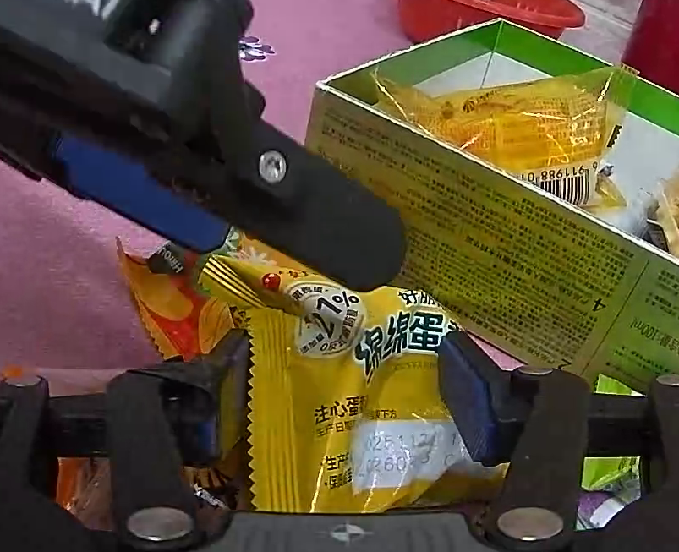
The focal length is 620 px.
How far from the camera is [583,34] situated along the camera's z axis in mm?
568

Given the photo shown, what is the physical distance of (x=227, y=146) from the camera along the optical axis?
0.086 metres

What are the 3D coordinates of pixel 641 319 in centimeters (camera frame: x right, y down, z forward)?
(10.1, 1.7, 19.4)

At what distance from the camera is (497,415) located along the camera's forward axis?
95mm

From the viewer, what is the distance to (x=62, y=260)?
0.227 m

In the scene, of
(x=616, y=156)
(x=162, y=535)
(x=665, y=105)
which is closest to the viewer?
(x=162, y=535)

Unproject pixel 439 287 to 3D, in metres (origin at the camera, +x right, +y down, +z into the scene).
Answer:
(0.038, 0.005, 0.237)

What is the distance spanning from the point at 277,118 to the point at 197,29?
0.951 feet

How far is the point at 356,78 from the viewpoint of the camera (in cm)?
24.7

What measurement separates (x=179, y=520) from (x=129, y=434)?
20mm

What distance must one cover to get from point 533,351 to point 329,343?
4.71 inches

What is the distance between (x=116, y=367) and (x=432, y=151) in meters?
0.128

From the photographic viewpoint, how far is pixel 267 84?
380 millimetres

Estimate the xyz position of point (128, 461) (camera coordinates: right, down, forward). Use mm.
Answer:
(-25, 23, 70)

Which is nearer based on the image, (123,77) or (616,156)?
(123,77)

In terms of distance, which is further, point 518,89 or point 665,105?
point 665,105

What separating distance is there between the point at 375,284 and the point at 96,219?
176 millimetres

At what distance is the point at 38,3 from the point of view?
0.060 m

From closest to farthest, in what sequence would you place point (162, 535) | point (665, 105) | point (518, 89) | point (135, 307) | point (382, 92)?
point (162, 535), point (135, 307), point (518, 89), point (382, 92), point (665, 105)

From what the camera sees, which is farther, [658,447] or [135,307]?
[135,307]

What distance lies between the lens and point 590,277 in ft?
0.650

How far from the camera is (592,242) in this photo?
192mm

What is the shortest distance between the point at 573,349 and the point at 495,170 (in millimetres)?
72
